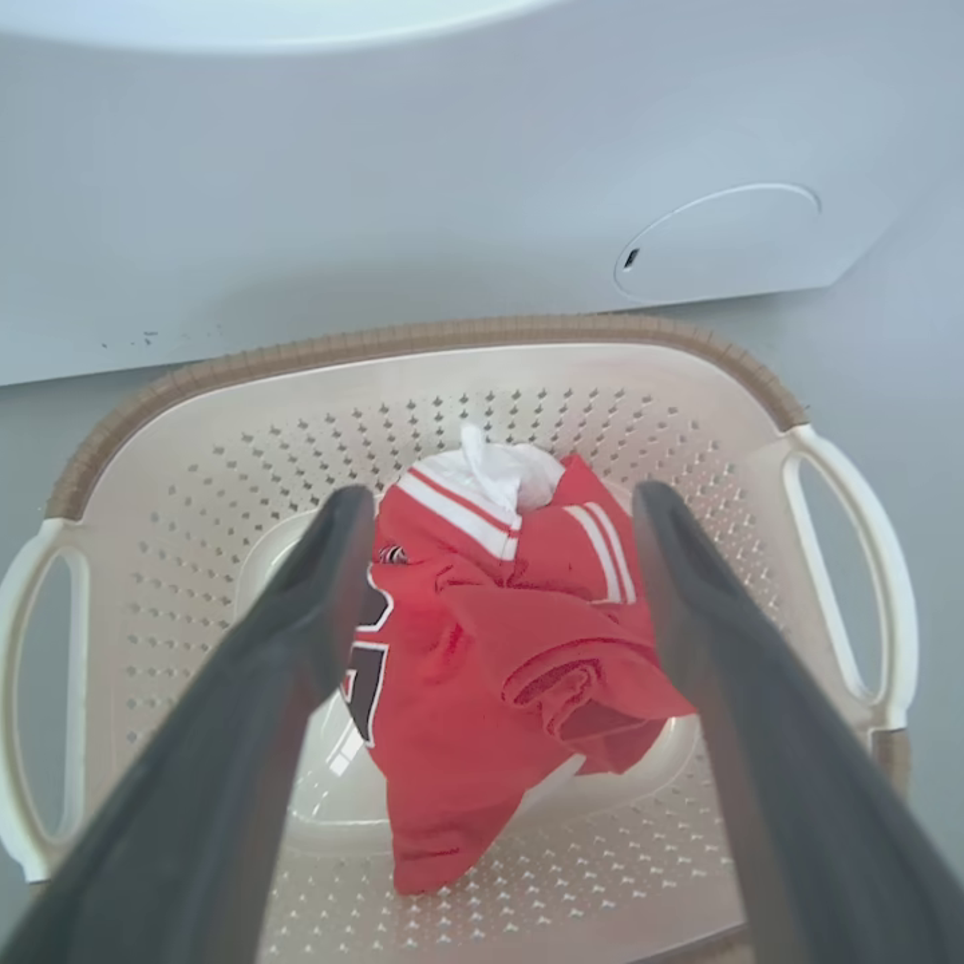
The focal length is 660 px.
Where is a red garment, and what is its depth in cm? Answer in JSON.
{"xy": [506, 678], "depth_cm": 21.2}
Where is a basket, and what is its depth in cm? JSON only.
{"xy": [204, 473], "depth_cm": 30.2}
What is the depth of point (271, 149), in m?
0.245
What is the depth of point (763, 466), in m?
0.289
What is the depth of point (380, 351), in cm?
27.3
